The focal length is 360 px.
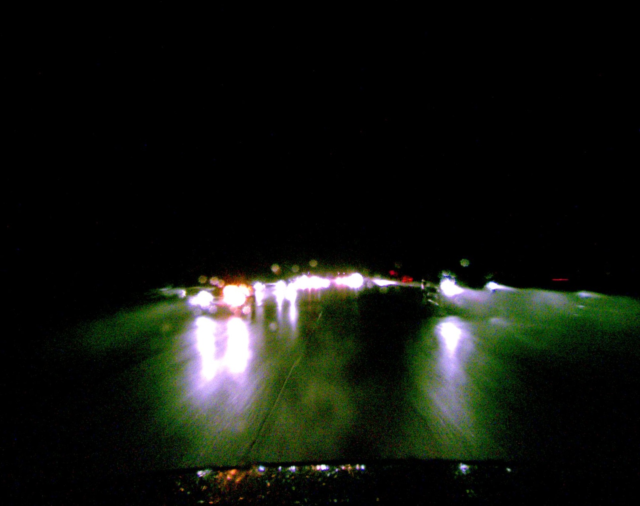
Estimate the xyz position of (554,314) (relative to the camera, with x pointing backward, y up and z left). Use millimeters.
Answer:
(-12232, -2143, -8166)

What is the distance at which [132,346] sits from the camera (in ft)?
31.9

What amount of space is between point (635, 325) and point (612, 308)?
41.8 inches

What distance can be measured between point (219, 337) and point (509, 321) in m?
9.22

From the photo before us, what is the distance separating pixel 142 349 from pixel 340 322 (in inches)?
251

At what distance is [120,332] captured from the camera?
1226 centimetres

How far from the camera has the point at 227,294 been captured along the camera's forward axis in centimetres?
1804

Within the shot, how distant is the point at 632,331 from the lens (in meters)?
8.83

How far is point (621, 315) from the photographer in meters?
9.45

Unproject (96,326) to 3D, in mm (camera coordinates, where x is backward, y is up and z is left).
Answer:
(-14160, -2833, 8611)

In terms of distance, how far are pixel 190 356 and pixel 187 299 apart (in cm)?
2389

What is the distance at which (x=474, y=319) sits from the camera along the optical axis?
12.2m

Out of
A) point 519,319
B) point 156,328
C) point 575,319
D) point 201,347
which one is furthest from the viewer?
point 156,328

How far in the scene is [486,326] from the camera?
35.3 feet

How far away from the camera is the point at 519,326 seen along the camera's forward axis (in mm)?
10359

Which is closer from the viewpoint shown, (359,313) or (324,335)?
(324,335)

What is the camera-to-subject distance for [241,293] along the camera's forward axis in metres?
18.3

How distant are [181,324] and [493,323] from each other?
11229mm

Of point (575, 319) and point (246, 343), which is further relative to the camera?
point (575, 319)

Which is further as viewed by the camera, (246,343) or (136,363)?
(246,343)

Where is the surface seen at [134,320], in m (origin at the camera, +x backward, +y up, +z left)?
(-15.86, -2.94, 8.02)

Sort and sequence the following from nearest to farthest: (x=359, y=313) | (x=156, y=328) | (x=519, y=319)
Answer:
(x=519, y=319) < (x=156, y=328) < (x=359, y=313)

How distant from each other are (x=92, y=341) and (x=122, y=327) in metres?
3.35
